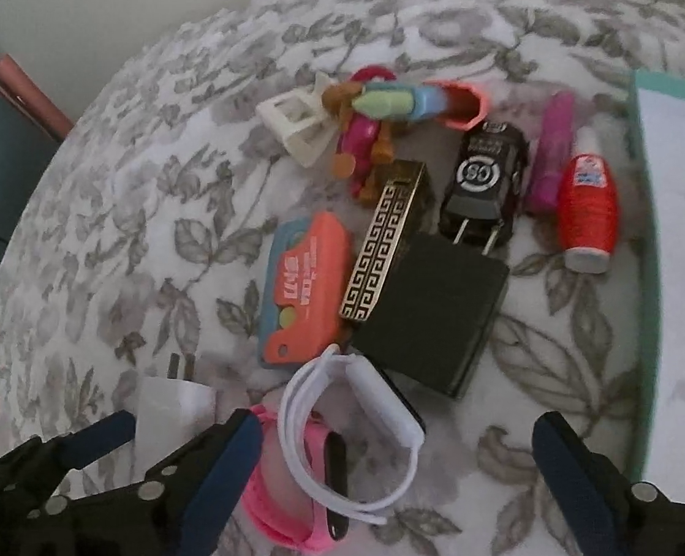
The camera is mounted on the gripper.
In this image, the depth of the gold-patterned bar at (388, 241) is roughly 15.6 cm.
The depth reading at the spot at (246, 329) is 19.1 cm.
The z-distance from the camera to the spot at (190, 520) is 6.4 cm.
